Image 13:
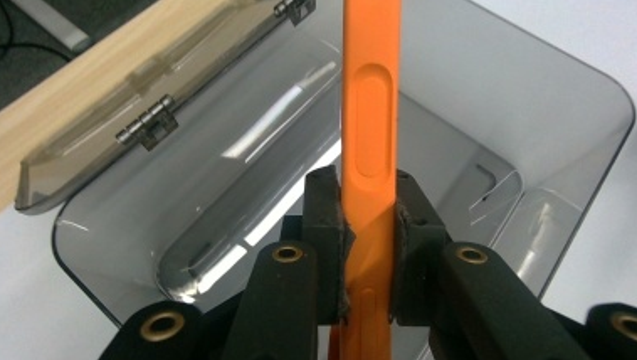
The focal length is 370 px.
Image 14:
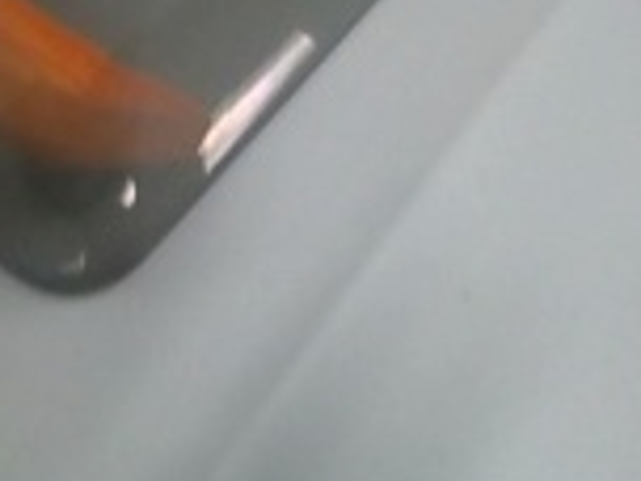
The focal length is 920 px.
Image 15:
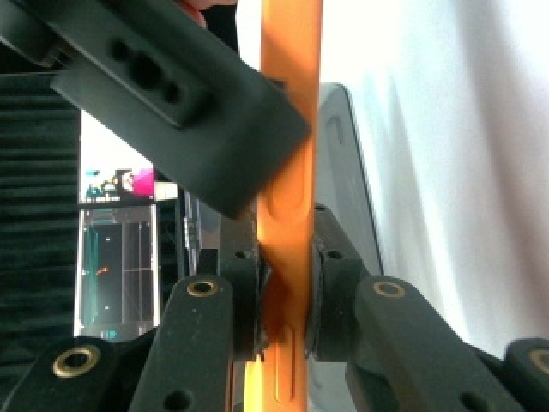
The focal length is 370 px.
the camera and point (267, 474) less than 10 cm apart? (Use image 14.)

No

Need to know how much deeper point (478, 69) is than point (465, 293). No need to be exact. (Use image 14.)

3 cm

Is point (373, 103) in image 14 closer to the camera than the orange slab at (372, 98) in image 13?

No

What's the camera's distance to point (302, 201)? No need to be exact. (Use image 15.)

9 cm

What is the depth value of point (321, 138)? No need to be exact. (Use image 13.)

28 cm

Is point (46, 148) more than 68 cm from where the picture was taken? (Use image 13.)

No

